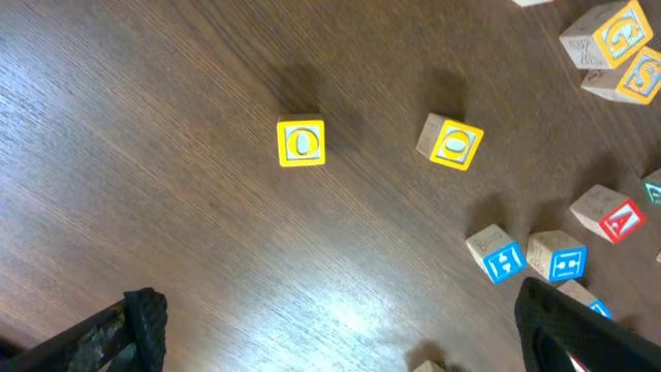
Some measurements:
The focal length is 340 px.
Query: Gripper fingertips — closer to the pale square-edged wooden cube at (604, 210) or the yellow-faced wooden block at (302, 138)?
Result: The yellow-faced wooden block.
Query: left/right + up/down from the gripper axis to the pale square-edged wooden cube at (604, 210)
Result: 219 mm to the right; 61 mm down.
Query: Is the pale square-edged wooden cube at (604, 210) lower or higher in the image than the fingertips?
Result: Higher.
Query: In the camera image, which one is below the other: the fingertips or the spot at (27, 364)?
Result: The spot at (27, 364).
